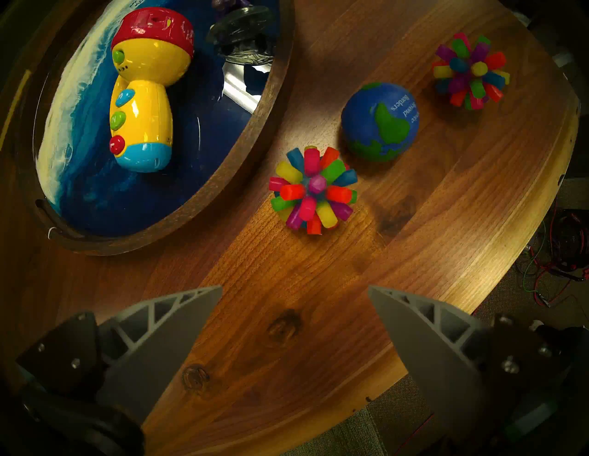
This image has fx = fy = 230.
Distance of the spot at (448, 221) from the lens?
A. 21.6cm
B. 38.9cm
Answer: A
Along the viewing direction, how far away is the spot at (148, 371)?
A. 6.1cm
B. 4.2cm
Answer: A
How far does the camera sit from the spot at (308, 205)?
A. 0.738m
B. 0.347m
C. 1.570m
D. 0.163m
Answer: D
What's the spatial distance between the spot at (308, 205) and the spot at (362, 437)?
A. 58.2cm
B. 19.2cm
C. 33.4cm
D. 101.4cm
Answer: C
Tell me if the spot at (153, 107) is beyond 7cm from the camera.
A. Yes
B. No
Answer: A
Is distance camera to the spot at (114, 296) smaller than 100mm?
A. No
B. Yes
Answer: A
